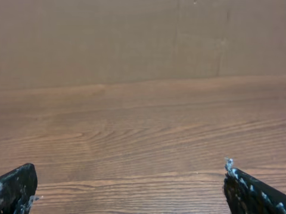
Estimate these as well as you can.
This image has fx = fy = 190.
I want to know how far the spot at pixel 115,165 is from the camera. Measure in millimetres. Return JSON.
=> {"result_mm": 319}
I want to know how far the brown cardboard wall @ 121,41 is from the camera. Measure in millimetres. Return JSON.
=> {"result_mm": 560}
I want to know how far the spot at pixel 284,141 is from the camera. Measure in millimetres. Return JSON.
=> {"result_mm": 363}
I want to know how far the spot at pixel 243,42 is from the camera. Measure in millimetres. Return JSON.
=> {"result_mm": 603}
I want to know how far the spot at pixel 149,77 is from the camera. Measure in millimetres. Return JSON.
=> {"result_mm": 624}
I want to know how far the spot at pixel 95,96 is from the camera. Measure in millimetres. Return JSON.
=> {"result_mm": 541}
